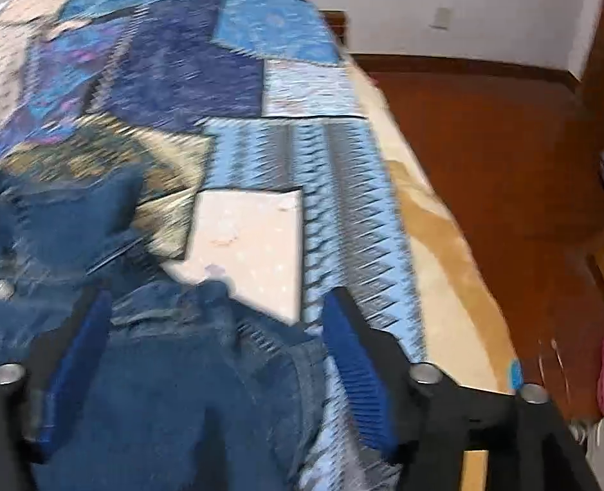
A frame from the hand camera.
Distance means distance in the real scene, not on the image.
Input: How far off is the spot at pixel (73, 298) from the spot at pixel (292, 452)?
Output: roughly 7.4 inches
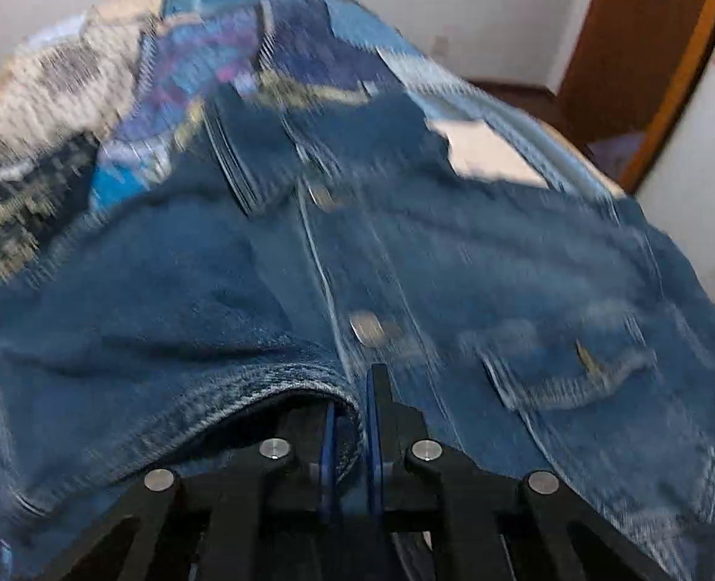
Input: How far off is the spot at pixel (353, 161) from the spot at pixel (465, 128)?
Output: roughly 7.6 inches
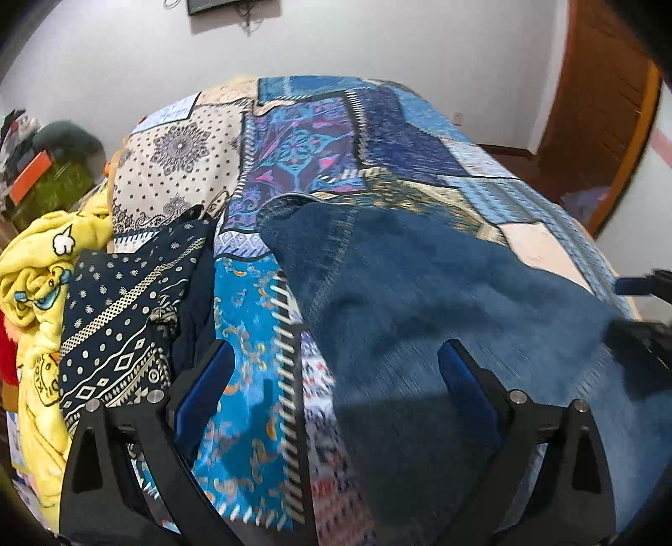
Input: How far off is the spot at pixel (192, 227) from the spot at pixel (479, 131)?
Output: roughly 74.3 inches
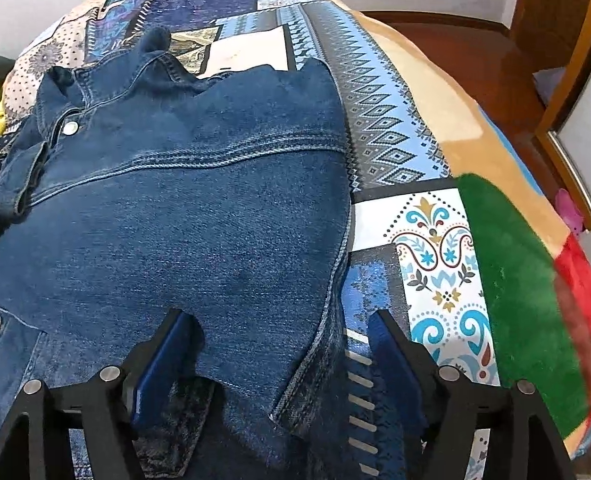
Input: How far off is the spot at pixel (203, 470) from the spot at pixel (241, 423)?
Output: roughly 1.0 inches
